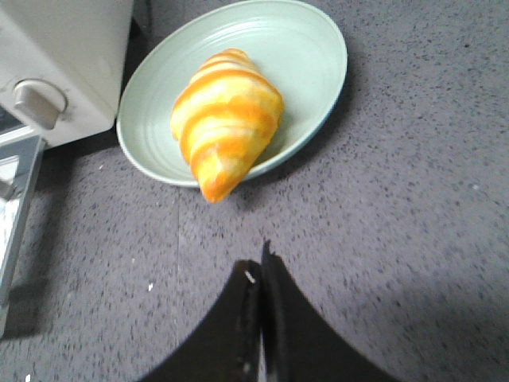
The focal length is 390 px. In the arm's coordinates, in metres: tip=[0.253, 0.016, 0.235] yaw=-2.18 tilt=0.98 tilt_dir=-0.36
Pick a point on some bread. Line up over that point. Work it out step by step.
Bread: at (227, 113)
Spot straight below the gripper: (342, 358)
Error right in the picture ≈ -0.042 m
Error up in the picture ≈ 0.137 m
Picture right, in the arm's axes = (cos(yaw), sin(yaw)) = (cos(-2.18), sin(-2.18)) = (-0.572, -0.820)
Picture up, in the arm's axes = (-sin(yaw), cos(yaw)) = (0.820, -0.572)
Move = error right · picture right + error up · picture up = -0.042 · (-0.572, -0.820) + 0.137 · (0.820, -0.572) = (0.136, -0.044) m
New position = tip + move = (0.253, 0.016) + (0.136, -0.044) = (0.389, -0.028) m
Length of the move = √(0.136² + (-0.044)²) = 0.143 m
Lined up already (within 0.02 m)? 0.143 ≥ 0.02, so no
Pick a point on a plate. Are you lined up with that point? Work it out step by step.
Plate: at (289, 37)
Spot straight below the gripper: (342, 358)
Error right in the picture ≈ -0.008 m
Error up in the picture ≈ 0.256 m
Picture right, in the arm's axes = (cos(yaw), sin(yaw)) = (cos(-2.18), sin(-2.18)) = (-0.572, -0.820)
Picture up, in the arm's axes = (-sin(yaw), cos(yaw)) = (0.820, -0.572)
Move = error right · picture right + error up · picture up = -0.008 · (-0.572, -0.820) + 0.256 · (0.820, -0.572) = (0.214, -0.140) m
New position = tip + move = (0.253, 0.016) + (0.214, -0.140) = (0.467, -0.124) m
Length of the move = √(0.214² + (-0.140)²) = 0.256 m
Lined up (within 0.02 m)? 0.256 ≥ 0.02, so no
